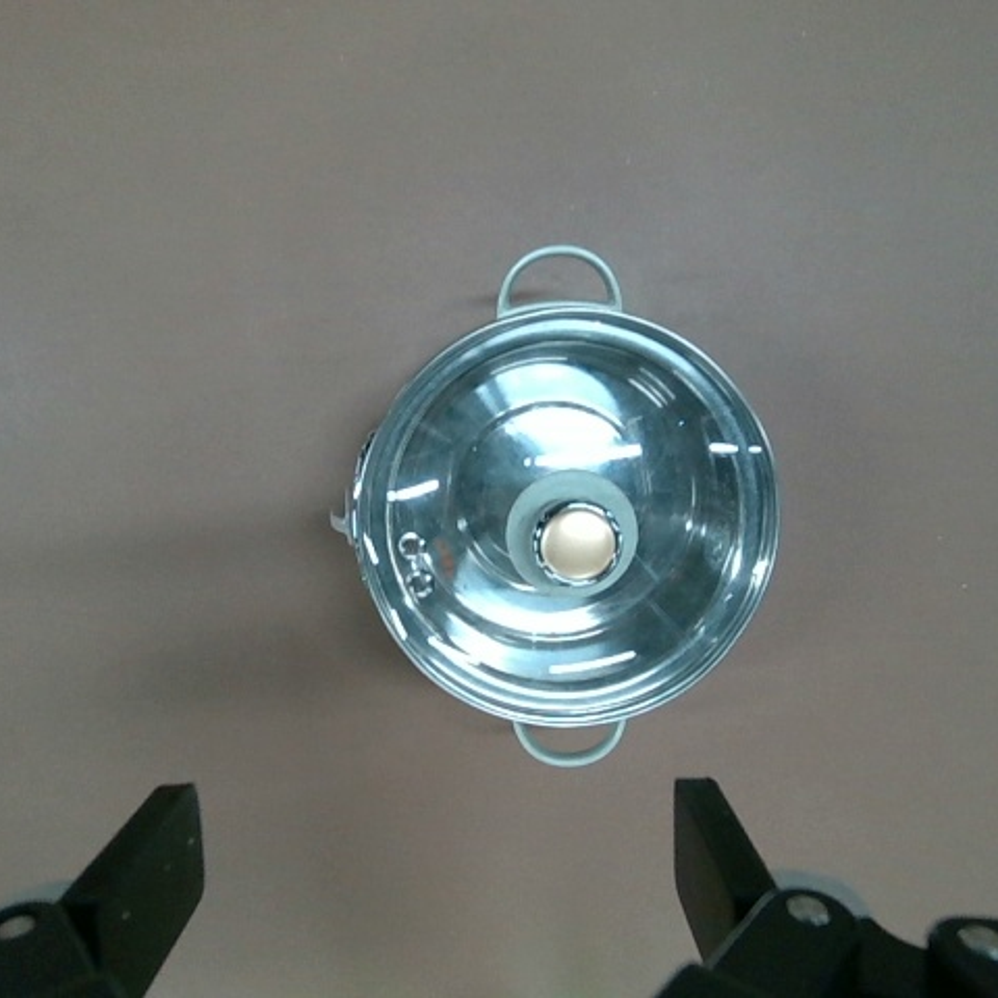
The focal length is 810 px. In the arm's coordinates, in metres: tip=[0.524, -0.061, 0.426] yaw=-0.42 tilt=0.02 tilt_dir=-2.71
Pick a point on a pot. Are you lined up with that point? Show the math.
Pot: at (570, 539)
Going straight down, the gripper lands at: (477, 517)
Gap right in the image ~ 0.050 m
Gap up in the image ~ 0.009 m, ignoring height (the point only appears below the landing spot because of the viewpoint)
Image right, in the arm's axes = (cos(yaw), sin(yaw)) = (cos(-0.42), sin(-0.42)) = (0.913, -0.408)
Image up, in the arm's axes = (-sin(yaw), cos(yaw)) = (0.408, 0.913)
Move = gap right * image right + gap up * image up = 0.050 * (0.913, -0.408) + 0.009 * (0.408, 0.913) = (0.049, -0.012) m
New position = tip + move = (0.524, -0.061) + (0.049, -0.012) = (0.573, -0.073) m
Length of the move = sqrt(0.049**2 + (-0.012)**2) = 0.050 m
Lined up (within 0.02 m)? 0.050 >= 0.02, so no
